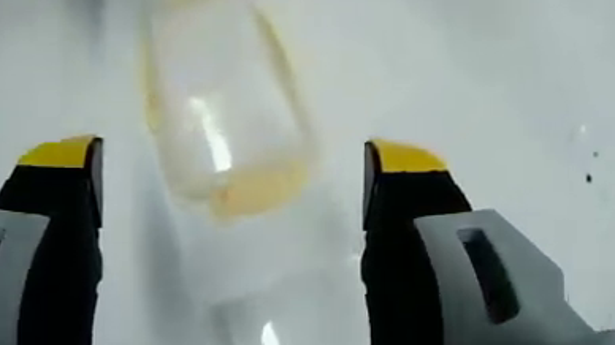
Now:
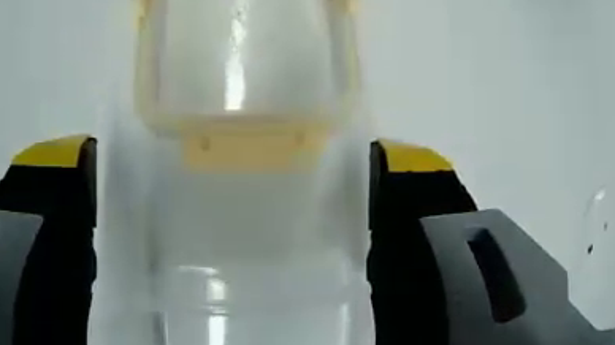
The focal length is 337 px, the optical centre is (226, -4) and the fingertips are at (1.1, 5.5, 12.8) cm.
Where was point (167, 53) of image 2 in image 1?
[179, 142]
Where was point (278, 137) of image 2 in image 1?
[276, 171]
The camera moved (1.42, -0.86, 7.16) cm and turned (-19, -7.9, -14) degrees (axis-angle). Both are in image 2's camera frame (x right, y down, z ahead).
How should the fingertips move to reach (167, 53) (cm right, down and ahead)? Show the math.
Same point in image 1: (179, 142)
Lens distortion: too large to triangulate
Depth ≈ 16.7 cm
Right of the camera = (x - centre x) · depth / focal length = (167 - 226) · 16.7 / 337 = -2.9 cm
Down from the camera = (y - centre y) · depth / focal length = (53 - (-4)) · 16.7 / 337 = 2.8 cm
From the fingertips = (right, down, depth) - fingertips = (-2.9, 2.8, 16.7) - (1.1, 5.5, 12.8) = (-4.0, -2.7, 3.9) cm
Between the fingers? no
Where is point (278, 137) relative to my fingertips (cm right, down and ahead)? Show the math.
Same point in image 1: (276, 171)
Lens distortion: too large to triangulate
Depth ≈ 14.8 cm
Right of the camera ≈ 2.5 cm
Down from the camera ≈ 6.7 cm
From the fingertips = (right, down, depth) - fingertips = (2.5, 6.7, 14.8) - (1.1, 5.5, 12.8) = (1.4, 1.2, 2.0) cm
Between the fingers? no
